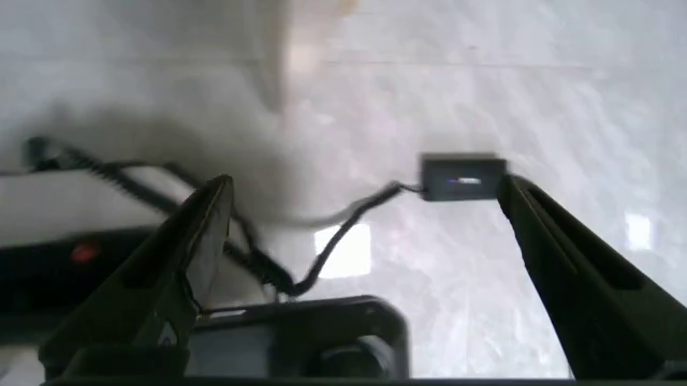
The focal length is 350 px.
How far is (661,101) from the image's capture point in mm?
878

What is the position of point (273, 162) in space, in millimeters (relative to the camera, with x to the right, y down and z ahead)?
(-147, -61, 752)

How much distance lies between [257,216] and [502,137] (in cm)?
58.9

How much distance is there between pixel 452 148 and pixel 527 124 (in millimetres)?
196

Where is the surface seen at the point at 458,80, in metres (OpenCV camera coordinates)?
(0.262, -0.248, 0.795)

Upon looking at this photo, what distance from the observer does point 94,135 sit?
0.691 metres

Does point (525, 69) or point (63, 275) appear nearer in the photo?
point (63, 275)

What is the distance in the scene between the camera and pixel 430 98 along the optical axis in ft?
2.585

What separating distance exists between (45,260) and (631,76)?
123.4cm

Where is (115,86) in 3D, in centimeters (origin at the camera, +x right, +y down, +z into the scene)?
(-44.1, -20.4, 68.5)

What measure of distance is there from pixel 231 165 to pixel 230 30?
10.63 inches

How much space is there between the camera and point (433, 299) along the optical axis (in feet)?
2.810

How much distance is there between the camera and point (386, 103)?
0.774 m

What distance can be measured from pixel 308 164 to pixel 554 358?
83.0 centimetres

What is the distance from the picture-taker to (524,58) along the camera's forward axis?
812mm

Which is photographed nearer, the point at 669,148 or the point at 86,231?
the point at 86,231

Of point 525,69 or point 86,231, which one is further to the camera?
point 525,69

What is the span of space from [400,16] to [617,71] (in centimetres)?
55.5

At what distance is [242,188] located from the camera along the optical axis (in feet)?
2.443

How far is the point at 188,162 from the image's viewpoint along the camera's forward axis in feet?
2.371

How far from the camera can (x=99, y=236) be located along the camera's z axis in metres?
0.492
